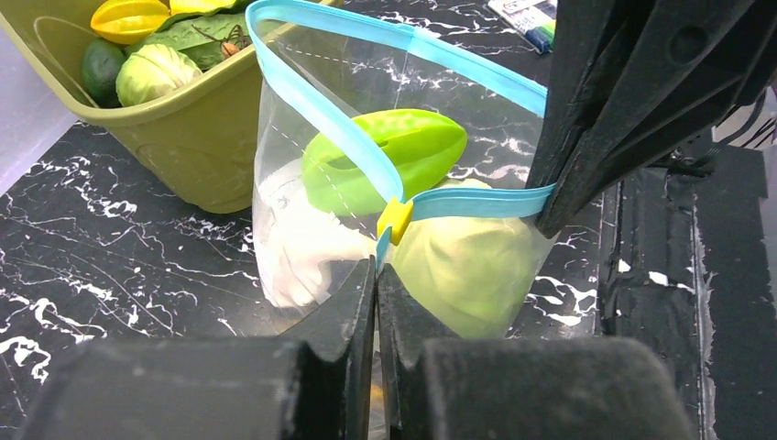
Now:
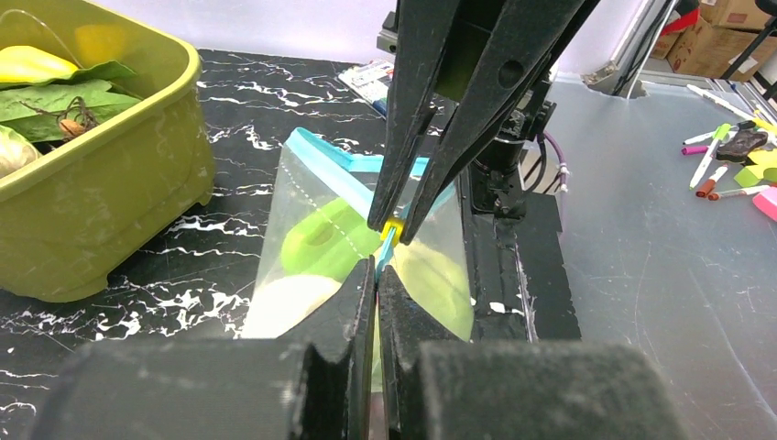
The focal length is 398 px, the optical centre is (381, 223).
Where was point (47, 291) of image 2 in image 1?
[207, 201]
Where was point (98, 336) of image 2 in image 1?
[243, 247]
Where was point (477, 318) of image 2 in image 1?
[630, 287]
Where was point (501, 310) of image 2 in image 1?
[663, 282]
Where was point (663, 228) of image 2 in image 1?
out of view
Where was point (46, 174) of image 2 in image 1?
[209, 88]
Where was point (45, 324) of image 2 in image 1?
[205, 230]
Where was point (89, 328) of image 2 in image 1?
[237, 239]
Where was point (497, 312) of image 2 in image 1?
[658, 283]
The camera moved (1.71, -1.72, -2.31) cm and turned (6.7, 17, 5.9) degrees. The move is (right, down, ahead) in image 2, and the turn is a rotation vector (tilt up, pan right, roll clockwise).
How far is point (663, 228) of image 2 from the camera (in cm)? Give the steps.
Same point in image 1: out of view, so can't triangulate
Estimated depth ≈ 51.5 cm
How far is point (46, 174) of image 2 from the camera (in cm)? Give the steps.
Same point in image 1: (209, 88)
Lens distortion: small
With the camera's turn undone = (209, 88) rotated by (-6.7, -17, -5.9) degrees = (38, 144)
Parallax in y = 144 - 174 = -30 px
Pixels from centre = 144 - 223 = -79 px
Depth = (focal length · move down - pixels from centre · move ahead) / parallax = (398 · (-1.72) - (-79) · (-2.31)) / (-30) = (-684.56 - 182.49) / (-30) = -867.05 / (-30) = 28.9 cm
